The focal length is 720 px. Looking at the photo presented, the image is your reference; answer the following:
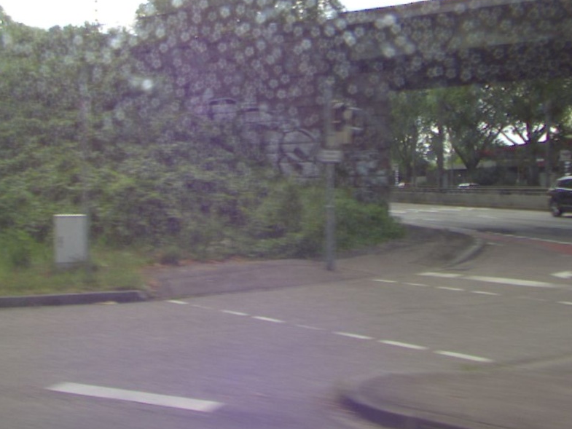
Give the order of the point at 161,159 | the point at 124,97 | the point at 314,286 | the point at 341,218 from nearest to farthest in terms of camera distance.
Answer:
1. the point at 314,286
2. the point at 341,218
3. the point at 161,159
4. the point at 124,97

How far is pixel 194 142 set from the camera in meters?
22.6

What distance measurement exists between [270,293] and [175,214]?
617 centimetres

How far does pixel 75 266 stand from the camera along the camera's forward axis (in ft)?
43.5

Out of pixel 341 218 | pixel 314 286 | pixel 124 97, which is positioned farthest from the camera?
pixel 124 97

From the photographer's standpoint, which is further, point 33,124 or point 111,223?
point 33,124

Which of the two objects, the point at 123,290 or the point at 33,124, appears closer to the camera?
the point at 123,290

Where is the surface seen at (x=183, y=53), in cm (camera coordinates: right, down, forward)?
(-362, -545, 2479)

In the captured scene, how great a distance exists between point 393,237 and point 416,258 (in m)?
3.69

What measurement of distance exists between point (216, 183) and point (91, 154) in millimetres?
3748

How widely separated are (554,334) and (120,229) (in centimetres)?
1024

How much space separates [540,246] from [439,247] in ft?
10.8

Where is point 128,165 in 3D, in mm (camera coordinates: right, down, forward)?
(-4099, -1217, 18180)

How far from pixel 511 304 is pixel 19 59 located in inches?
795

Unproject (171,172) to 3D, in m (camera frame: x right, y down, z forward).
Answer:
(-2.88, -1.02, 17.73)

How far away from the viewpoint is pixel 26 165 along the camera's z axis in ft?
60.4

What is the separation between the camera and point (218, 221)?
693 inches

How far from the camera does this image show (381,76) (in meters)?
26.8

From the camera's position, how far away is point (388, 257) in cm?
1618

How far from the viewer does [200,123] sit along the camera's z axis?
80.4ft

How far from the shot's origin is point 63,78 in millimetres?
22466

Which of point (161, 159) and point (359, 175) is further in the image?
point (359, 175)

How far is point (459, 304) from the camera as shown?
10.3 meters
